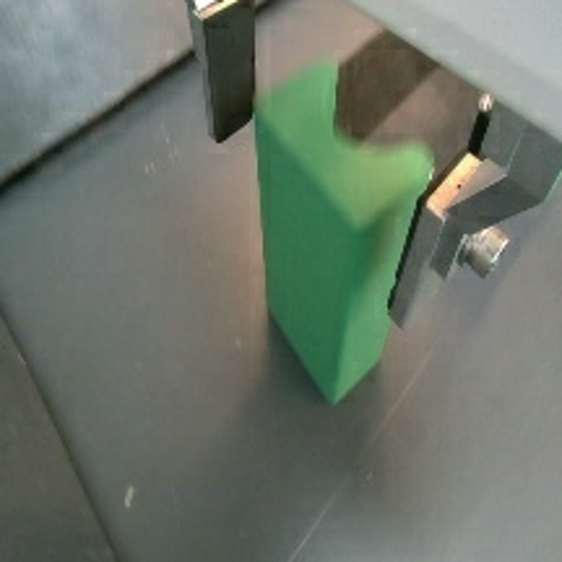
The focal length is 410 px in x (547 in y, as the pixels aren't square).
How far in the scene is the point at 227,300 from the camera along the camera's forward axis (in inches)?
9.14

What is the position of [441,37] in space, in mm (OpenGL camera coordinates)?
(27, 31, -68)

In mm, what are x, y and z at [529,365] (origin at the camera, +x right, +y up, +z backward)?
(130, -33, -211)

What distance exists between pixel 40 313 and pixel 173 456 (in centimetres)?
10.4

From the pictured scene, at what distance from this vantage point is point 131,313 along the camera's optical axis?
0.23 meters

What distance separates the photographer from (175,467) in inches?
7.55

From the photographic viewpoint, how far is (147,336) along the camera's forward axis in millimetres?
222

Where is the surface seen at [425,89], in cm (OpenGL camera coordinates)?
(10.7, 10.7, -30.0)

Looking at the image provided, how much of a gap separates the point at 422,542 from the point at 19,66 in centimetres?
31.8

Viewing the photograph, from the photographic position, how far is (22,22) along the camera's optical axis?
26.9cm

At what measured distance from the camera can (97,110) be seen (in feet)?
0.96

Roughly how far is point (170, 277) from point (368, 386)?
0.399ft

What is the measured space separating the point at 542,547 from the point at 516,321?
0.285 ft

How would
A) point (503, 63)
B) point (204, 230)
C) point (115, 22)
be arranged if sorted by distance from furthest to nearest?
point (115, 22) > point (204, 230) > point (503, 63)

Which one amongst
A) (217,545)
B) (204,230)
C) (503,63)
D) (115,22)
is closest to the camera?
(503,63)

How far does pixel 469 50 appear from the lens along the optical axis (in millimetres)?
66

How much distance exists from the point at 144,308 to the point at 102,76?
14.7 centimetres

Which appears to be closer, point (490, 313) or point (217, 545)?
point (217, 545)

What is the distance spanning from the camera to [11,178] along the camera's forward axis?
0.27m

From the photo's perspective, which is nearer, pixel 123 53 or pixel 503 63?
pixel 503 63

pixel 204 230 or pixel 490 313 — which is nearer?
pixel 490 313

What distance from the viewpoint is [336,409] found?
203mm

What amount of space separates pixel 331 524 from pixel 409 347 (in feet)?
0.26
